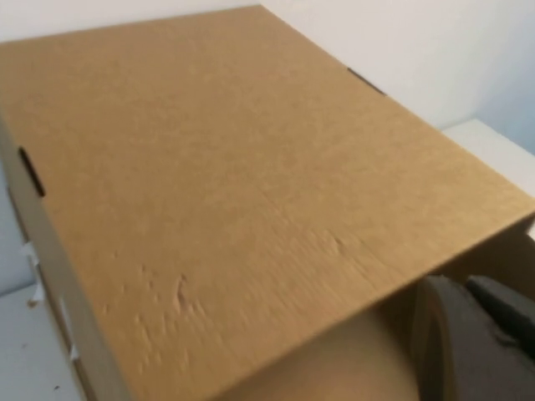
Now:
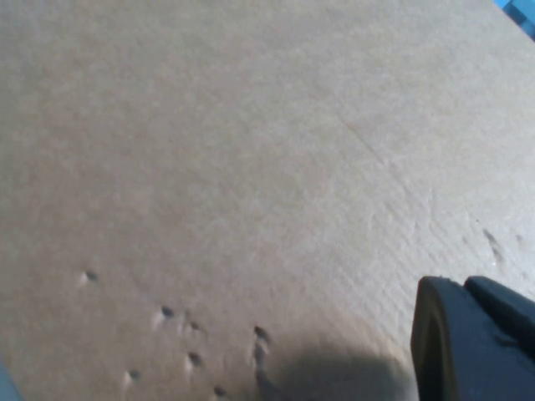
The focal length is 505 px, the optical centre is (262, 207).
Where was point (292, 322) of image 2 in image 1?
[212, 269]
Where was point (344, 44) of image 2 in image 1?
[278, 152]
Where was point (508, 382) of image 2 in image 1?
on the gripper
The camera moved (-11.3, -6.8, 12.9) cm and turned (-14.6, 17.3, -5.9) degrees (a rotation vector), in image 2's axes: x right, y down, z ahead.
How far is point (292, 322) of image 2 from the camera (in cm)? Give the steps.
In image 1: (212, 269)
Lens distortion: small
With the camera's turn undone = (212, 269) rotated by (14.6, -17.3, 5.9) degrees = (47, 124)
Shift in x = 47 - 292 = -245 px
Pixels from centre = 47 - 262 = -215 px
Depth = (focal length * move right - pixels from centre * move ahead) / shift = (505 * (-11.3) - (-215) * 12.9) / (-245) = (-5706.5 - (-2773.5)) / (-245) = -2933 / (-245) = 12.0 cm
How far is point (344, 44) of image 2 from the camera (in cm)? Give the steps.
In image 1: (278, 152)
Lens distortion: small
With the camera's turn undone = (278, 152) rotated by (14.6, -17.3, 5.9) degrees = (131, 3)
Shift in x = 131 - 344 = -213 px
Pixels from centre = 131 - 262 = -131 px
Depth = (focal length * move right - pixels from centre * move ahead) / shift = (505 * (-11.3) - (-131) * 12.9) / (-213) = (-5706.5 - (-1689.9)) / (-213) = -4016.6 / (-213) = 18.9 cm
